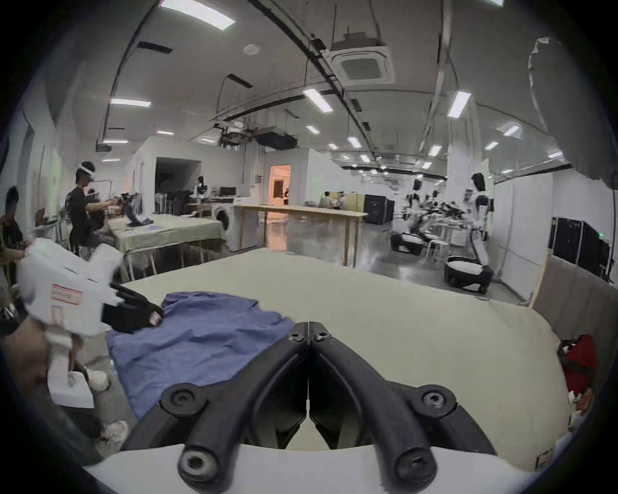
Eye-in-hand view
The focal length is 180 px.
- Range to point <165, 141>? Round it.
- 4.4 m or so.
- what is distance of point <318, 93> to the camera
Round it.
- Looks like 3.2 m.
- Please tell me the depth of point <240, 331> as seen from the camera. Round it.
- About 0.5 m from the camera.
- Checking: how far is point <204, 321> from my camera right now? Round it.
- Maybe 0.5 m.
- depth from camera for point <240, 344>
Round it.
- About 0.4 m.
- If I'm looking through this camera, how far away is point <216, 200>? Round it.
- It's 2.7 m away.
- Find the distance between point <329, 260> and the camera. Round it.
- It's roughly 2.9 m from the lens.
